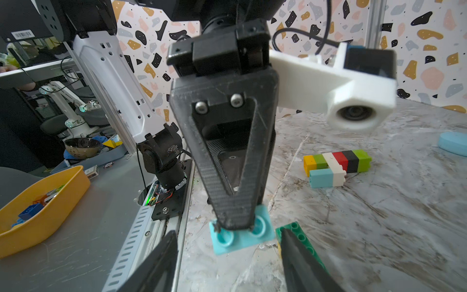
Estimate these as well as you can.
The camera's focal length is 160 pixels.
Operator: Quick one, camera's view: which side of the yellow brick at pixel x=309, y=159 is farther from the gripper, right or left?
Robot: right
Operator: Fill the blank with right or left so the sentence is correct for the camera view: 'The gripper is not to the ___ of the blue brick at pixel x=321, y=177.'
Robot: right
